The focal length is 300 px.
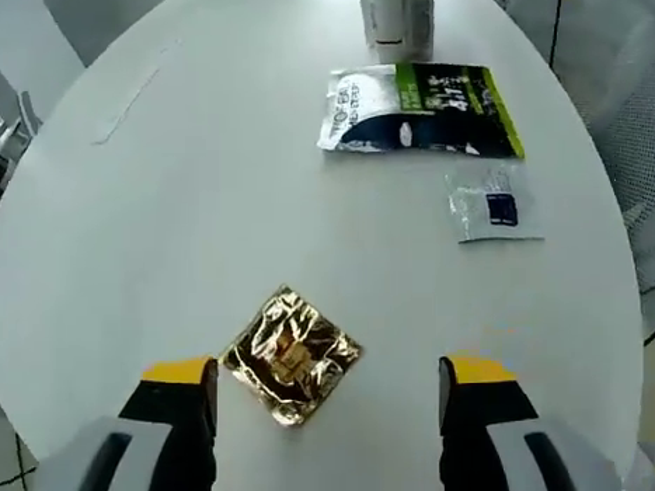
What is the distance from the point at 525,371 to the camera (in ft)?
0.427

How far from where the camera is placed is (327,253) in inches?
7.27

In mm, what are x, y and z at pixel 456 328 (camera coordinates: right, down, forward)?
(71, 47, 150)

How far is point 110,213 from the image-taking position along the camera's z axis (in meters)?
0.249

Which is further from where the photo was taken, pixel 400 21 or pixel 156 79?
pixel 156 79

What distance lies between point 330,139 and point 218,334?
162 millimetres

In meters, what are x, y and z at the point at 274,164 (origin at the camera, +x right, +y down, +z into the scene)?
(-0.042, -0.063, 0.224)

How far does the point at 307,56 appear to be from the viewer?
28.8 centimetres

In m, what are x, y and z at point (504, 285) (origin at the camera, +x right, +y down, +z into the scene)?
(0.104, 0.025, 0.153)

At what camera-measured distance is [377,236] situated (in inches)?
7.19

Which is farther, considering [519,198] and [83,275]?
[83,275]

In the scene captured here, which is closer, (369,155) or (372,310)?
(372,310)

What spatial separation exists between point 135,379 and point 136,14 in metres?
3.325

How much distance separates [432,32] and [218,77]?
25.5 cm

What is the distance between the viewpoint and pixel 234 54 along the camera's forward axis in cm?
33.2

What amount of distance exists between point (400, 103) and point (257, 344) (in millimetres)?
211

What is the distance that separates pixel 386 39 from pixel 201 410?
291mm

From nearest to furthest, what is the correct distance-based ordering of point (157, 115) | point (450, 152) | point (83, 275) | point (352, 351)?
point (352, 351) → point (450, 152) → point (83, 275) → point (157, 115)

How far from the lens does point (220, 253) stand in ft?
0.656

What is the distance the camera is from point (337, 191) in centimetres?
20.1

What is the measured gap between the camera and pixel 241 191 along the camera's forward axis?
0.719 feet

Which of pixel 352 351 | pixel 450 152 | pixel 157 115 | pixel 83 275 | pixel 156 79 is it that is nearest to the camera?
pixel 352 351

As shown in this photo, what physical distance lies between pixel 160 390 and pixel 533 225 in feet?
0.711
